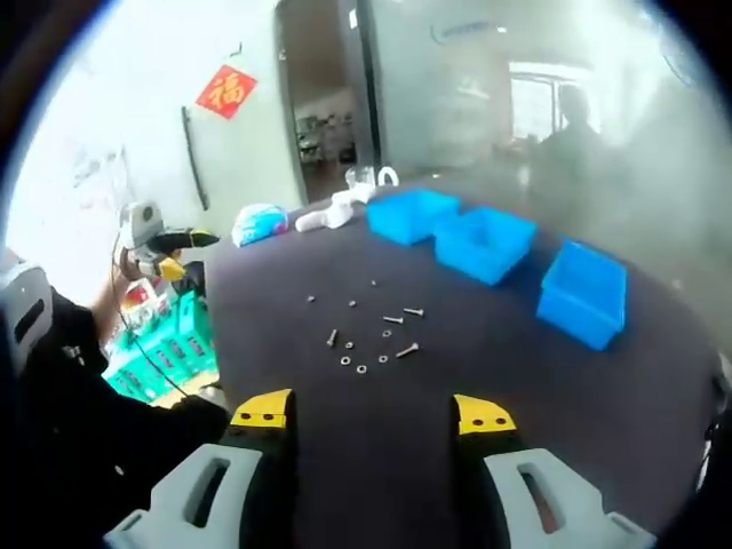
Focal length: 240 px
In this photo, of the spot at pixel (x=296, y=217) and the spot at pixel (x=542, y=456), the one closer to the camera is the spot at pixel (x=542, y=456).
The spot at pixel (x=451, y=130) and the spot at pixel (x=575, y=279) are five hundred thirty-six millimetres apart.
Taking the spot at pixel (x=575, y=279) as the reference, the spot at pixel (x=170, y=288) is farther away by eight hundred twenty-three millimetres.
